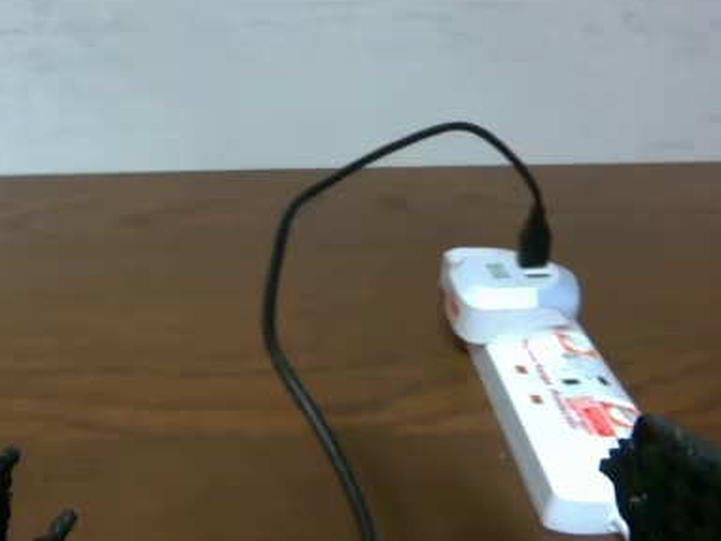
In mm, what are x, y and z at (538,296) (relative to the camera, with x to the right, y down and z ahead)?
(94, 14, 343)

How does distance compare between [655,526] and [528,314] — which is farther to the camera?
[528,314]

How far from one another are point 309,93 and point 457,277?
0.986 ft

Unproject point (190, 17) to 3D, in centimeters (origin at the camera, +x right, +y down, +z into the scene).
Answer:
(-15.2, -22.6, 53.2)

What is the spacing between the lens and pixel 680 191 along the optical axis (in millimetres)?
600

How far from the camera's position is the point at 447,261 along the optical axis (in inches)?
15.87

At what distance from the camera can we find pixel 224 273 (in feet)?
1.48

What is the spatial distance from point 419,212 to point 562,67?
0.20 m

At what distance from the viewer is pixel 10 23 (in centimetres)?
51.3

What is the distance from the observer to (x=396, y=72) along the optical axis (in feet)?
1.91

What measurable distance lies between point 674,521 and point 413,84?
549mm

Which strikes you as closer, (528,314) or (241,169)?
(528,314)

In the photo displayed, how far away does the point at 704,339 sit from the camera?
41.1 cm

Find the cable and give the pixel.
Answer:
[279, 354]

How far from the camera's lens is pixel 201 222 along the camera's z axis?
51.7 cm

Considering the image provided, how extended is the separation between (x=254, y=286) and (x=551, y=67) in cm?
36.3

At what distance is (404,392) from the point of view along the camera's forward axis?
353 mm

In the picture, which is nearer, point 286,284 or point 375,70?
point 286,284
